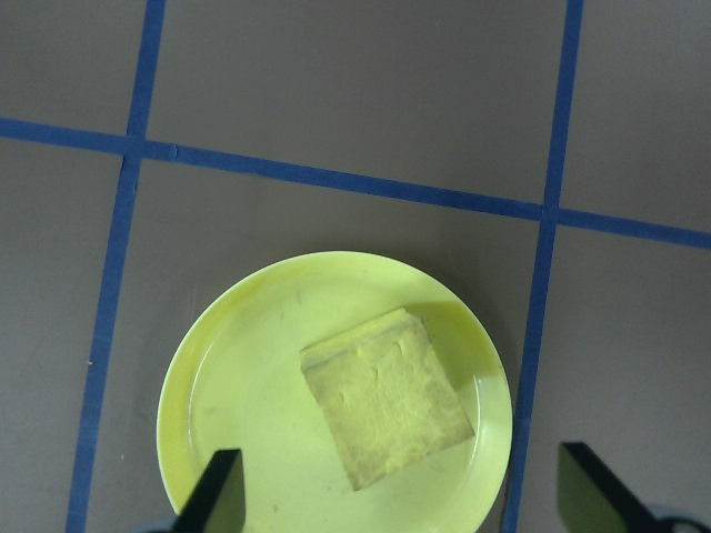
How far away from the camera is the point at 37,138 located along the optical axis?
0.890ft

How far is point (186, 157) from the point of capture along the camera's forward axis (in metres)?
0.28

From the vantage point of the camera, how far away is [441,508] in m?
0.28

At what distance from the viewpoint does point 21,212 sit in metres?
0.27

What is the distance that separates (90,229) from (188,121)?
0.08 metres

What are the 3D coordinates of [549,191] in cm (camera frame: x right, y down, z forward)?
(11.1, -4.4, 30.1)

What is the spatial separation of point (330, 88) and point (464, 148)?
0.08 meters

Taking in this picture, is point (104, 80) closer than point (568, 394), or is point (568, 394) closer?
point (104, 80)

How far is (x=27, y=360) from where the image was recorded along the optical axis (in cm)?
26.9

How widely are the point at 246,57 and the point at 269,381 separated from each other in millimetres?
179

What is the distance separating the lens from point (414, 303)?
0.924 feet

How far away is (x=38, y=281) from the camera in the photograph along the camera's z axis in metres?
0.27

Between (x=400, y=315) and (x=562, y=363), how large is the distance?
10.4 cm

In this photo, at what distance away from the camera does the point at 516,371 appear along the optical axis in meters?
0.30

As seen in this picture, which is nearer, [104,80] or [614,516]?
[614,516]

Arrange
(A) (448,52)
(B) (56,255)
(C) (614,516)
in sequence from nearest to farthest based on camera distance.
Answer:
(C) (614,516), (B) (56,255), (A) (448,52)

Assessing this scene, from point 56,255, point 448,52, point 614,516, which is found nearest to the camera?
point 614,516

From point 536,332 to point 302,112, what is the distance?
0.602 ft

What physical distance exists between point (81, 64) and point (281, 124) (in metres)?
0.11

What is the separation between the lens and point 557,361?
0.986 feet

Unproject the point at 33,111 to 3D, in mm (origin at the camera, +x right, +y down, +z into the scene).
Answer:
(-173, -82, 271)

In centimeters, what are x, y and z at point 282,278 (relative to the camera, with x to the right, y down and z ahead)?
(-4.1, 0.7, 27.4)
